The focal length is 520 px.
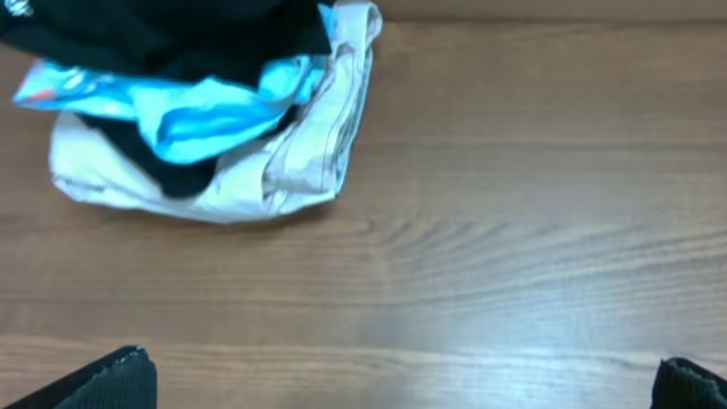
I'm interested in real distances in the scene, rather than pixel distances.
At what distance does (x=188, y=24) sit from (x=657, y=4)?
490 mm

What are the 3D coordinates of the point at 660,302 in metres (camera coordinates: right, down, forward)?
(0.273, 0.090, 0.457)

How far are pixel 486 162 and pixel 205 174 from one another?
27.2 cm

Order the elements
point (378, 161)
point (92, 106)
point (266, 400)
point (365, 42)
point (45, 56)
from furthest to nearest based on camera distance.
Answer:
point (378, 161)
point (365, 42)
point (266, 400)
point (92, 106)
point (45, 56)

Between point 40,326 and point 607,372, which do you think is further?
point 40,326

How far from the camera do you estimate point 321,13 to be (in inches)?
17.34

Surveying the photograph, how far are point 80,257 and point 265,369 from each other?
0.729 feet

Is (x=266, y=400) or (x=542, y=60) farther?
(x=542, y=60)

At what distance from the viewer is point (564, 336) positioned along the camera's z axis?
17.96 inches

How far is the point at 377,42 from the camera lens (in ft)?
1.987

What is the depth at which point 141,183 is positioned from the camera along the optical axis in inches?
18.11

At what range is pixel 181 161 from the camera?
404 mm

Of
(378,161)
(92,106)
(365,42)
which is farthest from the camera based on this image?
(378,161)

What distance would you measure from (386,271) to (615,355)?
218 mm

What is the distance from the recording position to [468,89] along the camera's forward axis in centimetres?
56.8

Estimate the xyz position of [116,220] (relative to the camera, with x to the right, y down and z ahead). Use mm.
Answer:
(-249, 16, 549)

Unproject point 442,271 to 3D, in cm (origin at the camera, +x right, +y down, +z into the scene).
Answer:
(7.6, 6.4, 49.2)

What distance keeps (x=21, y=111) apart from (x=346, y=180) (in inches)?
15.21

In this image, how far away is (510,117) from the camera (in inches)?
21.59

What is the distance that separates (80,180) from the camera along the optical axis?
47.8 cm

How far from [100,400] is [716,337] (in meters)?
0.512

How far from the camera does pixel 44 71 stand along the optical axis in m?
0.412

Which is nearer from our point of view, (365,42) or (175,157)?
(175,157)
